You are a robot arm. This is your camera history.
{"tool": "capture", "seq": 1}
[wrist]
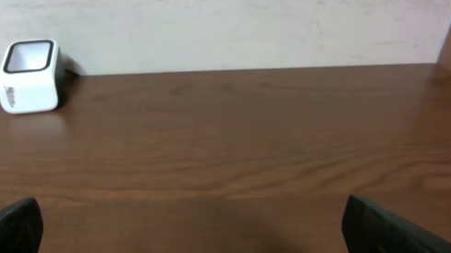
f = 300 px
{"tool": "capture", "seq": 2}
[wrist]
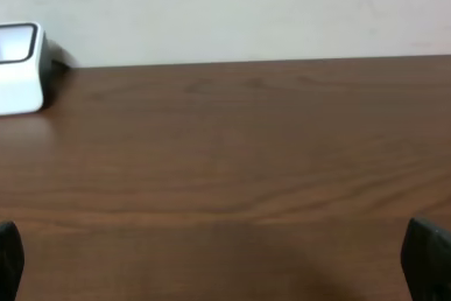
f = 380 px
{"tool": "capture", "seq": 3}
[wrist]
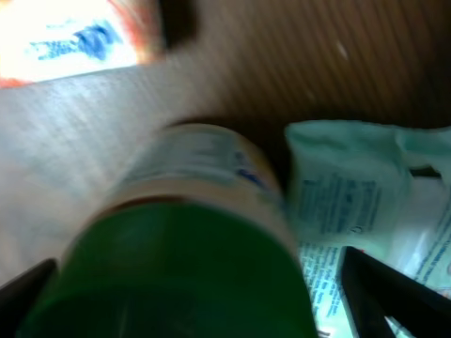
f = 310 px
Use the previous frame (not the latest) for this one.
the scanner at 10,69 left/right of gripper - Left
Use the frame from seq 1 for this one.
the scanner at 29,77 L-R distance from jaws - 24.5 cm to the left
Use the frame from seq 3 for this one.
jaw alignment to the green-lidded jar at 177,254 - 0.3 cm to the left, 3.1 cm up
